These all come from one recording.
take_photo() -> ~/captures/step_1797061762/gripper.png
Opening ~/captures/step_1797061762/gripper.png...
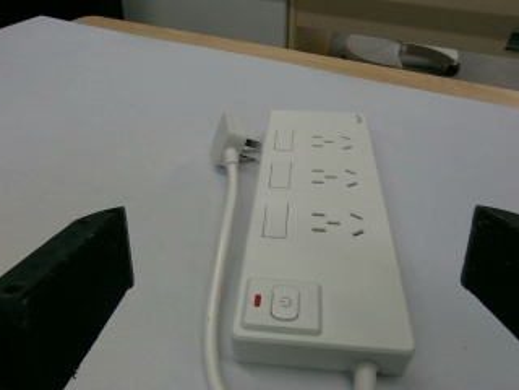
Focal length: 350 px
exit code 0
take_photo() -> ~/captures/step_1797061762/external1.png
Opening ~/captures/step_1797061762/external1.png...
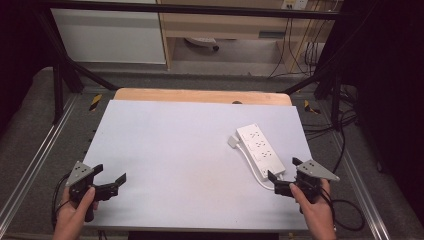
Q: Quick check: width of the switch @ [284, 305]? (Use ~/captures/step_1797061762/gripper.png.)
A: 1.3 cm
